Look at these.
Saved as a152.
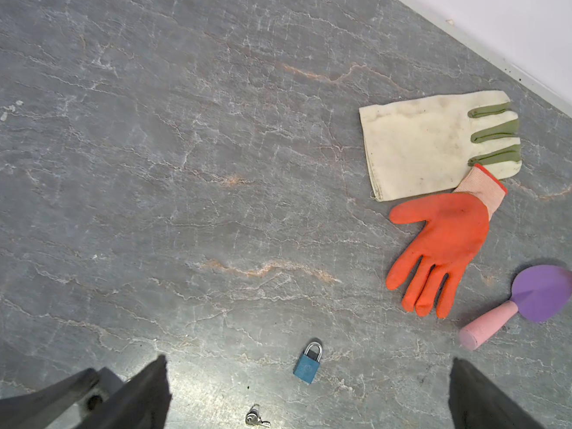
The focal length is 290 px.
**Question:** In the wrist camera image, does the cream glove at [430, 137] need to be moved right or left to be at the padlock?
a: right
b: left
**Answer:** b

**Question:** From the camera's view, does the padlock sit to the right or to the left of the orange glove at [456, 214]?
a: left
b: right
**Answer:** a

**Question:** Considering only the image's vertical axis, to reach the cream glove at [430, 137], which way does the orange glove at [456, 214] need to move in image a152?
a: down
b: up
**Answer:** b

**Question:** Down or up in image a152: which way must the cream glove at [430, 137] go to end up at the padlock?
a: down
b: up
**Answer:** a

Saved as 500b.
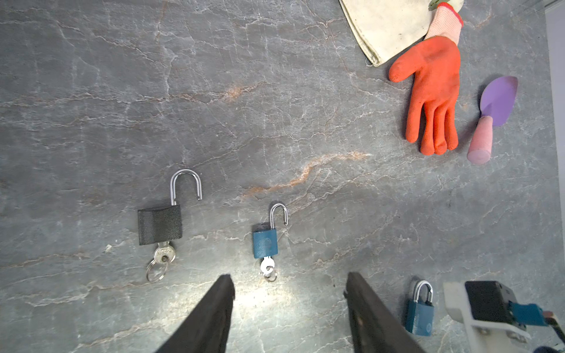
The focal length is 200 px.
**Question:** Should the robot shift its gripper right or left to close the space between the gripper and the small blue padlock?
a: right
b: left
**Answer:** a

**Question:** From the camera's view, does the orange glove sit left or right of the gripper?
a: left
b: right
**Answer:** b

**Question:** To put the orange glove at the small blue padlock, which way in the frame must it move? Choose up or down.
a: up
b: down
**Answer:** b

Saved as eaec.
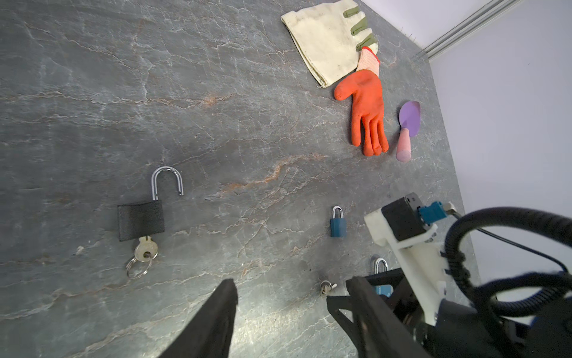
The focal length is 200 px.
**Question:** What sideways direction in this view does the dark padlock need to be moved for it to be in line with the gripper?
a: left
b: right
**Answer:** b

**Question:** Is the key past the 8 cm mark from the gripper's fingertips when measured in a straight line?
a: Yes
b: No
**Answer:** a

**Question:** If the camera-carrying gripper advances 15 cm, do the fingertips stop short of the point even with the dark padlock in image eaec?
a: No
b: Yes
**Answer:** a

